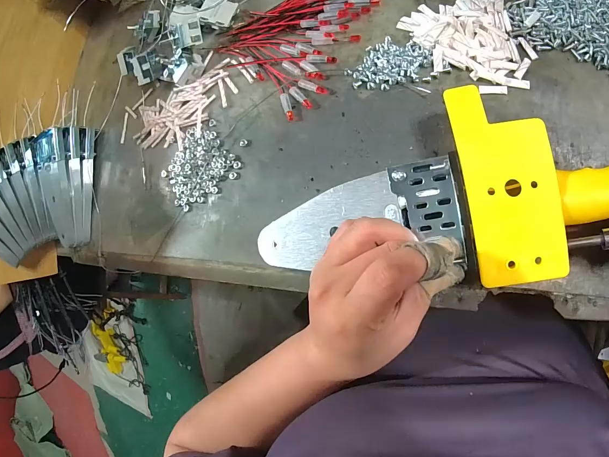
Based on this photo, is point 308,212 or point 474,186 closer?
point 474,186

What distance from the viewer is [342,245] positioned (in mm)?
192

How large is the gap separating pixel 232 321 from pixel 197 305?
18.2 centimetres

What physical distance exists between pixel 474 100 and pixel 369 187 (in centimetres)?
9.3

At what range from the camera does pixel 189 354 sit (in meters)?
1.423

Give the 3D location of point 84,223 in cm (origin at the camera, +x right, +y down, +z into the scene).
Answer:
(-30.3, -1.9, 38.4)

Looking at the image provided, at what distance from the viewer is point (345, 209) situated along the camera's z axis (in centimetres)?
23.5

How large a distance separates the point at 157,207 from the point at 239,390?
0.684 ft

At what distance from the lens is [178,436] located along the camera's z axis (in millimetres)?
277

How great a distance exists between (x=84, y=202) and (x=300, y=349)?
35.8cm

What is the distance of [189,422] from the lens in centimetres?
28.1

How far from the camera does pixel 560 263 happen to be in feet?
0.506

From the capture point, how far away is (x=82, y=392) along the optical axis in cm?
194.0

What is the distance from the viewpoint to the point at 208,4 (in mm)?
270

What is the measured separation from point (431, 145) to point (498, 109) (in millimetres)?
62

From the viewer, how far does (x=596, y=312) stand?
17.0cm

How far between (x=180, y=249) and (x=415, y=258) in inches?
9.82

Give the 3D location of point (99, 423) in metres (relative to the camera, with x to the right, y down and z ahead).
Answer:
(-1.663, 1.393, 1.888)

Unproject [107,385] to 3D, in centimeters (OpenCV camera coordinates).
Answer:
(-133.4, 94.8, 172.3)
